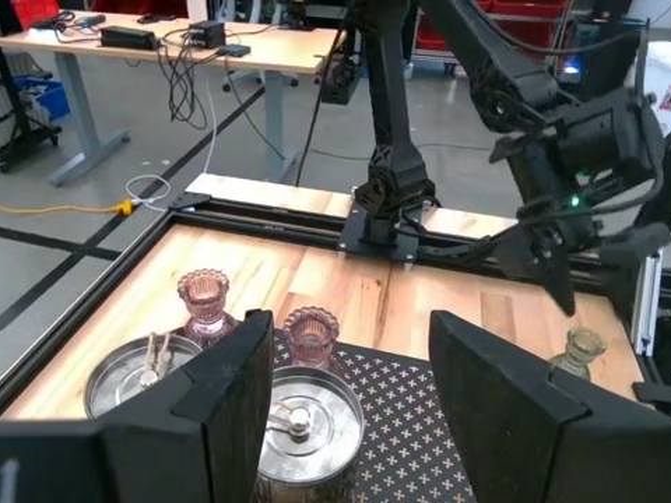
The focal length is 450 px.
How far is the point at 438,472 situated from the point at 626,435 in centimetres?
32.0

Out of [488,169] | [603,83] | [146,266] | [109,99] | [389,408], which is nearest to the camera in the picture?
[389,408]

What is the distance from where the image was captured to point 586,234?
0.47m

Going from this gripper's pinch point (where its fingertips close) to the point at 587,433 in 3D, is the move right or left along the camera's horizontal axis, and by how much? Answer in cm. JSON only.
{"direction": "right", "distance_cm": 2.6}

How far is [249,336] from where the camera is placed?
0.293ft

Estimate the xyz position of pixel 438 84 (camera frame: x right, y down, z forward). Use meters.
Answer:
(1.059, -1.732, 4.754)

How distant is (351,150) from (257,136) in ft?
2.66

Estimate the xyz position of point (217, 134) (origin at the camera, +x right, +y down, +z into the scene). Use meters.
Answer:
(-0.974, -0.959, 3.685)

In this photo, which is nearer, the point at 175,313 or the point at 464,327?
the point at 464,327

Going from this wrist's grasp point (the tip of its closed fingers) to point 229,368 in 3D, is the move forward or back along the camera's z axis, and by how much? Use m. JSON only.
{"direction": "back", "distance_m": 0.036}

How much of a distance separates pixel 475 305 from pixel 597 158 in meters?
0.31

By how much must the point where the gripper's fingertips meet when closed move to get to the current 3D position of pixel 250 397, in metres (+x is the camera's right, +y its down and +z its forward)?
(-0.020, 0.006, -0.030)

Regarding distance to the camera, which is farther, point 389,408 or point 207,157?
point 207,157

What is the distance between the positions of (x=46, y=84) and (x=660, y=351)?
4.17 meters

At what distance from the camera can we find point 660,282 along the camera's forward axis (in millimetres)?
720

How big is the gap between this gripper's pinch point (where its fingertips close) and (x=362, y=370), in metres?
0.31

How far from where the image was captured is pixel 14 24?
2.53 meters

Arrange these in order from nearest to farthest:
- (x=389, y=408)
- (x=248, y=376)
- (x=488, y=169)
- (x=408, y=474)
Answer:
(x=248, y=376) → (x=408, y=474) → (x=389, y=408) → (x=488, y=169)

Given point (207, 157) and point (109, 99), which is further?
point (109, 99)

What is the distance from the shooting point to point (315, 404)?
0.27 m

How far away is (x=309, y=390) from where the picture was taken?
0.28 metres

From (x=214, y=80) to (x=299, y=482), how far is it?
465.9cm

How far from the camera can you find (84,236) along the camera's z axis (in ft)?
8.39

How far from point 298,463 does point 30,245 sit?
2815 mm

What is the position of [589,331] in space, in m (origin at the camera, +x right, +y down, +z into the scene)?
(0.287, 0.091, 0.522)

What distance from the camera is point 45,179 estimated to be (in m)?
3.08

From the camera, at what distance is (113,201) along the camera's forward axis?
2.88 m
